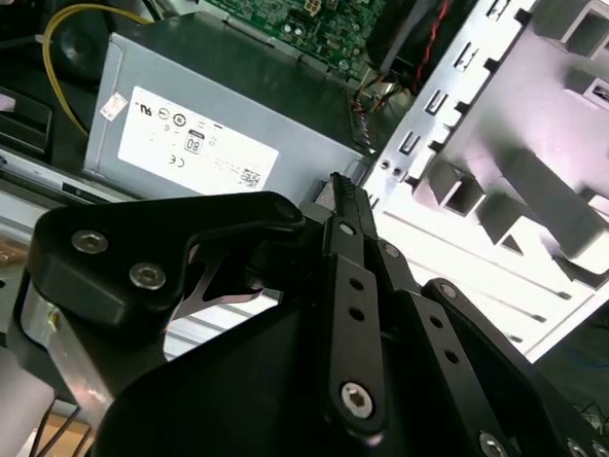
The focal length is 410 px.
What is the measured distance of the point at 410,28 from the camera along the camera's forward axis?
7.03 inches

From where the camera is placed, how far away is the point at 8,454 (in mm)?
395

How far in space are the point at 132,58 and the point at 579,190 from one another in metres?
0.39

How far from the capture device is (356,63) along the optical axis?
1.052 ft

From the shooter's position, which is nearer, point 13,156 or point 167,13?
point 13,156

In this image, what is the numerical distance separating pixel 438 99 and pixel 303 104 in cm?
8.3

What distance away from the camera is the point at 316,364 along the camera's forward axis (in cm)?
7.0

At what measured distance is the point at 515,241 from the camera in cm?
41.0

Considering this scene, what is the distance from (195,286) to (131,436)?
4.7cm

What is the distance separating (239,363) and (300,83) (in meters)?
0.24

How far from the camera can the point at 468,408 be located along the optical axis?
2.81 inches

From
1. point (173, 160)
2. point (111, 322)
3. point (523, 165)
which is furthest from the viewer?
point (523, 165)

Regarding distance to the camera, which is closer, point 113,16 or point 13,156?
point 13,156

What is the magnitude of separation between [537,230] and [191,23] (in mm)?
362

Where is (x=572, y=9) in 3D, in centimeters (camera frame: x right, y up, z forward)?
(18.7, 15.2, 27.6)

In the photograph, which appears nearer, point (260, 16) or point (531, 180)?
point (260, 16)

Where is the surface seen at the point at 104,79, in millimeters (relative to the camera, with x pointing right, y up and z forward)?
(-98, 73, 199)

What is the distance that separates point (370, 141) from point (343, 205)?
102mm

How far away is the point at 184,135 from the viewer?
21.2cm

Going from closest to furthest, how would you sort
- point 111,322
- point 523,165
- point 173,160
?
1. point 111,322
2. point 173,160
3. point 523,165

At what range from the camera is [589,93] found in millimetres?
308

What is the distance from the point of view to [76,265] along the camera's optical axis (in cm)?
7.1

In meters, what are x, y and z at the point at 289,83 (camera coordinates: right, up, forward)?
(-0.009, 0.092, 0.260)
